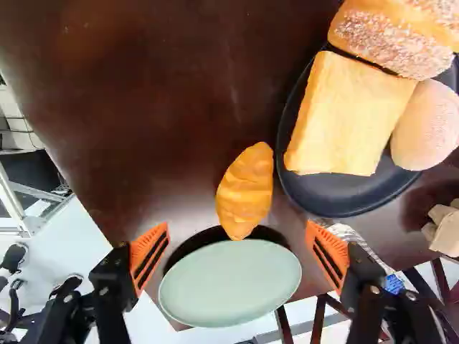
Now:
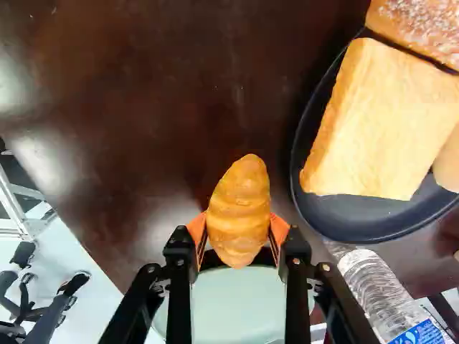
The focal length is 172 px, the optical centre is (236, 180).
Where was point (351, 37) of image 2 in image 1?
[318, 49]
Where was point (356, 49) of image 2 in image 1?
[319, 60]
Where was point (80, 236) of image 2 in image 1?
[97, 216]
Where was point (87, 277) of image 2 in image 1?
[80, 280]
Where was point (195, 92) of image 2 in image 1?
[199, 92]
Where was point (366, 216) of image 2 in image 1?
[340, 194]
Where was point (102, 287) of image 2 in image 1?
hidden
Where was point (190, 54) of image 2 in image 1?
[196, 62]
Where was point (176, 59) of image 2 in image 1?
[185, 65]
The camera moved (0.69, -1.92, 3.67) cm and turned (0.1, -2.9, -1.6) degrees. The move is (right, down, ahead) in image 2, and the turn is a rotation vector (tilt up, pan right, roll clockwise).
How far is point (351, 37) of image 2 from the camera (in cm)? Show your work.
Same point in image 1: (318, 49)
Lens distortion: too large to triangulate
Depth by eye ≈ 12.5 cm
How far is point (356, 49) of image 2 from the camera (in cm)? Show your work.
Same point in image 1: (319, 60)
Lens distortion: too large to triangulate
Depth by eye ≈ 10.4 cm
